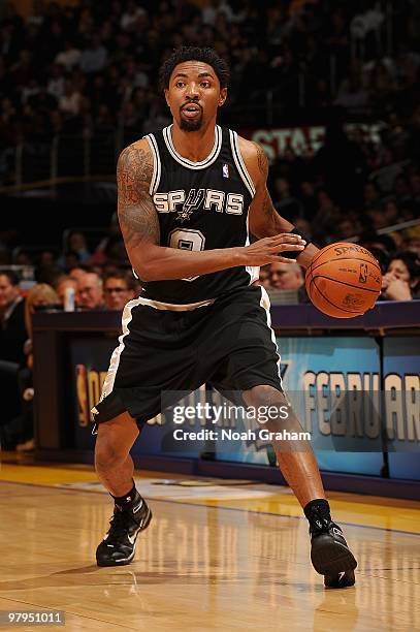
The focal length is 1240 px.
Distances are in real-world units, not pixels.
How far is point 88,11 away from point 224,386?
1814 cm

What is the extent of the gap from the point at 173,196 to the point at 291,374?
3.39 meters

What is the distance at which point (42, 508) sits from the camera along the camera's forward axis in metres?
7.69

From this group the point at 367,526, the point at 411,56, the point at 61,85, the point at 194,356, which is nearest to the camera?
the point at 194,356

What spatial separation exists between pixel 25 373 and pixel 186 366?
6.02m

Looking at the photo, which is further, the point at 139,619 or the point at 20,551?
the point at 20,551

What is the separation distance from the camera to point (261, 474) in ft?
29.0

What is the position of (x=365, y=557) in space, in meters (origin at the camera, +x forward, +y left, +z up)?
(5.89, -0.74, -1.14)

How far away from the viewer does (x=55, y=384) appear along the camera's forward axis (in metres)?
10.5

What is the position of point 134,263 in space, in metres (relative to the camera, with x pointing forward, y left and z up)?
(5.39, 0.33, 0.23)

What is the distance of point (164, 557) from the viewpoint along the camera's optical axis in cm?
598

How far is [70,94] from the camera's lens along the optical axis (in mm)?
21219

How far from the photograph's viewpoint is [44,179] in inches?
787

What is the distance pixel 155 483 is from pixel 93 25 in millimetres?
15252

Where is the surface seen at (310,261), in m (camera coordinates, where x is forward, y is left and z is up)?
(5.54, -0.45, 0.24)

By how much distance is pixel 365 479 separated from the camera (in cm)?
815

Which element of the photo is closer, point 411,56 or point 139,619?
point 139,619

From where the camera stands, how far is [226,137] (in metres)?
5.68

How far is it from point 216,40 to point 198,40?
0.36 meters

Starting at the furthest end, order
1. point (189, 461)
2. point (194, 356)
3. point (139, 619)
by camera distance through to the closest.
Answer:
1. point (189, 461)
2. point (194, 356)
3. point (139, 619)

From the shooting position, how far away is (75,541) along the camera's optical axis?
21.3 ft

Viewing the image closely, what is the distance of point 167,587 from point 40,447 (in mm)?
5695

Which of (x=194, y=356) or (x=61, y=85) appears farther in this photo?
(x=61, y=85)
